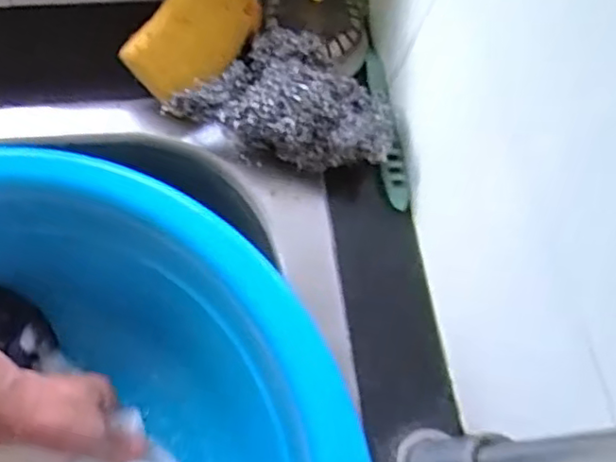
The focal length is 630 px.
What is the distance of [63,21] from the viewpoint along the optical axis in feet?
1.50

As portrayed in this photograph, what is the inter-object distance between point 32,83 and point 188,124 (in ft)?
0.48

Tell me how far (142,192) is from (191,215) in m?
0.04

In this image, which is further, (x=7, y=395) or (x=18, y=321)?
(x=18, y=321)

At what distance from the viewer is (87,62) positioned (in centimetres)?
47.3

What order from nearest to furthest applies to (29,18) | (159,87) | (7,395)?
(7,395)
(159,87)
(29,18)

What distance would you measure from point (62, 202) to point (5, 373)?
11.8 centimetres

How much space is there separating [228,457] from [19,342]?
0.619 feet

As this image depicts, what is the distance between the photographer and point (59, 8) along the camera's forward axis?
0.45m

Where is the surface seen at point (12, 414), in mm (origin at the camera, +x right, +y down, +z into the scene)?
(-185, 116, 372)

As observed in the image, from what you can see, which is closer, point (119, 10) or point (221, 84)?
point (221, 84)

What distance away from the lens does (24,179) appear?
15.69 inches

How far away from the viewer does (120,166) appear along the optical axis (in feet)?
1.34

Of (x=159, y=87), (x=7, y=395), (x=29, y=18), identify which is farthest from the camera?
(x=29, y=18)

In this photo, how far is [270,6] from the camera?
0.46 m

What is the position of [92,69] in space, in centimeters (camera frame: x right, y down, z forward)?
(-17.1, -12.9, 47.5)

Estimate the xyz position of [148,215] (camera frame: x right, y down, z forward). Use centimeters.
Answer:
(-10.5, -1.0, 40.2)

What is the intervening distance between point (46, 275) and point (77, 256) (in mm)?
37

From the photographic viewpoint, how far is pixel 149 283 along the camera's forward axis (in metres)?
0.46

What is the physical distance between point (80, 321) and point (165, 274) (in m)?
0.10

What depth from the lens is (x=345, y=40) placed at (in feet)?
1.50

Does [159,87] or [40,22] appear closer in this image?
[159,87]

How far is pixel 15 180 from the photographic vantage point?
0.40m
